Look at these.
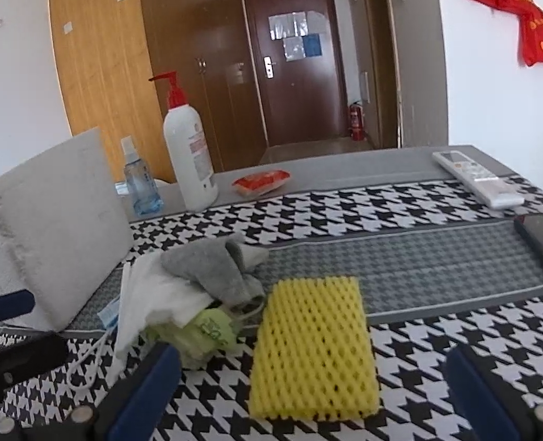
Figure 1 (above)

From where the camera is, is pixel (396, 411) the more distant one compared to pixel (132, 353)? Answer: no
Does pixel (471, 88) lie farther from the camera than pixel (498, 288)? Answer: yes
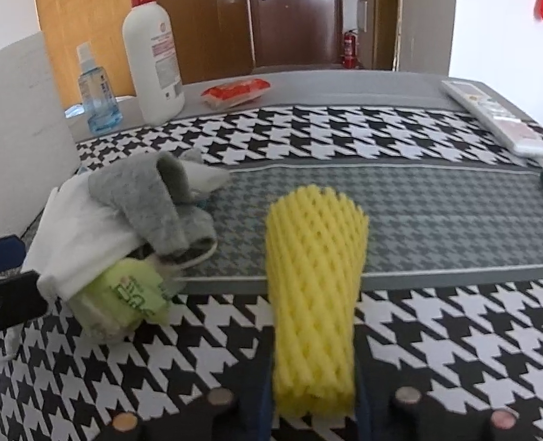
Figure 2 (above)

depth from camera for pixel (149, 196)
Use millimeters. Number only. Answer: 135
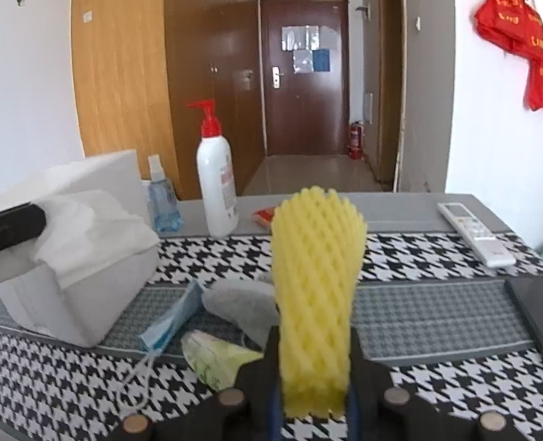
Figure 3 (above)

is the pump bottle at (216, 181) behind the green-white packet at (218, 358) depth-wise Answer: yes
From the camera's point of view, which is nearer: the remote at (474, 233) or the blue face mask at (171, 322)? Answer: blue face mask
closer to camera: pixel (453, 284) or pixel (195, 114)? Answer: pixel (453, 284)
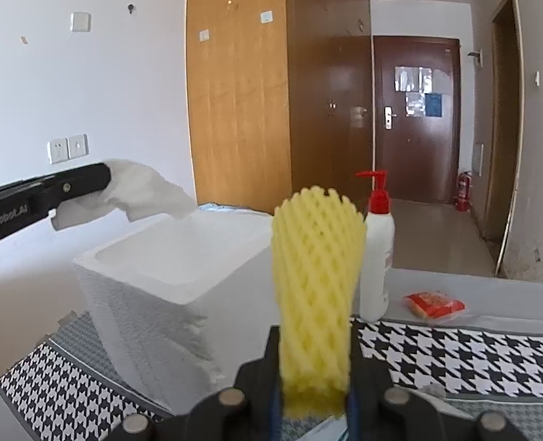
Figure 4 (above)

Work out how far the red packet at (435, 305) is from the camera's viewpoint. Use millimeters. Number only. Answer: 385
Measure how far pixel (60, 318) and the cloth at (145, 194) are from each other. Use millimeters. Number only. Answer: 1213
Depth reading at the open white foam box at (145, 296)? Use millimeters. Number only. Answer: 215
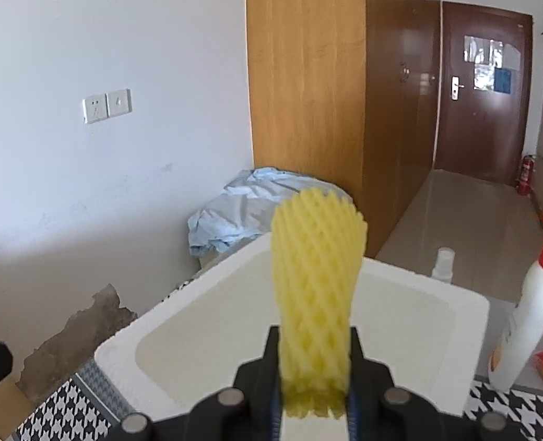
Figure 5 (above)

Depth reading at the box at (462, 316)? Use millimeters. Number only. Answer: 157
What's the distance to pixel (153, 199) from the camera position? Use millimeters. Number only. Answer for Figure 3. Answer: 499
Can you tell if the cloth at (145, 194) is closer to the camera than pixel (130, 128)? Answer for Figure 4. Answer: yes
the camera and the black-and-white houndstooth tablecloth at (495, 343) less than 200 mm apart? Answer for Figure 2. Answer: yes
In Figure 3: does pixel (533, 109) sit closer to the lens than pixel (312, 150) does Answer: yes
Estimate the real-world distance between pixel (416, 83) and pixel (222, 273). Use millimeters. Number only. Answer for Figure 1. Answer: 1709
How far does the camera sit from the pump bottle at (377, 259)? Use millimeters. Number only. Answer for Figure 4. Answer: 378
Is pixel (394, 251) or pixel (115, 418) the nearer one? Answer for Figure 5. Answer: pixel (115, 418)
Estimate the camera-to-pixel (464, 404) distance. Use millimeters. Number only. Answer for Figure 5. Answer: 106
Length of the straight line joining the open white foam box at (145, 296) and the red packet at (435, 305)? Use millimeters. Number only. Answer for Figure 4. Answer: 364
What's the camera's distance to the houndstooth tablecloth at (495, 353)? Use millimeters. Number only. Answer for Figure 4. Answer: 299
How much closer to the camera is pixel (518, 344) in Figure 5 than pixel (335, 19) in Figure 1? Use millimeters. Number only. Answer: 2973
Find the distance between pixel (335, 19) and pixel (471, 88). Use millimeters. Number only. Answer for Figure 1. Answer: 2790
